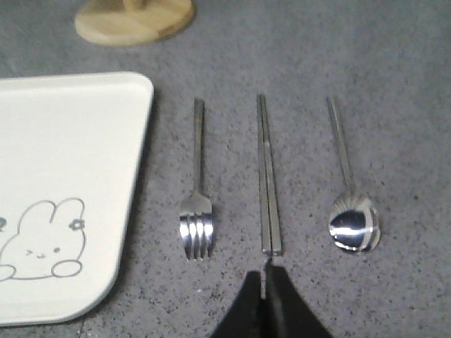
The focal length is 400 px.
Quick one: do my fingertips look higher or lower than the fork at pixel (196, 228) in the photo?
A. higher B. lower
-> B. lower
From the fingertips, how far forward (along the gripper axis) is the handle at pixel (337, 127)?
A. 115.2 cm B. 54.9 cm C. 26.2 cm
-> C. 26.2 cm
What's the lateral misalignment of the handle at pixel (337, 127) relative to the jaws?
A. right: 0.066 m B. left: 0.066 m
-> A. right: 0.066 m
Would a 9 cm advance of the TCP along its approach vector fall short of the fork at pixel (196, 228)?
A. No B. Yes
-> B. Yes
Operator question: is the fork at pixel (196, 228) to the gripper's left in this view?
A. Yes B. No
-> A. Yes
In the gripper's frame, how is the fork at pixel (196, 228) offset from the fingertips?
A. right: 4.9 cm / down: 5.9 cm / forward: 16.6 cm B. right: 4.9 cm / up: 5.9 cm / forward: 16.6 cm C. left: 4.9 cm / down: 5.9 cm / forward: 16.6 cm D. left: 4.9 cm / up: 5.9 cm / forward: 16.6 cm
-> C. left: 4.9 cm / down: 5.9 cm / forward: 16.6 cm
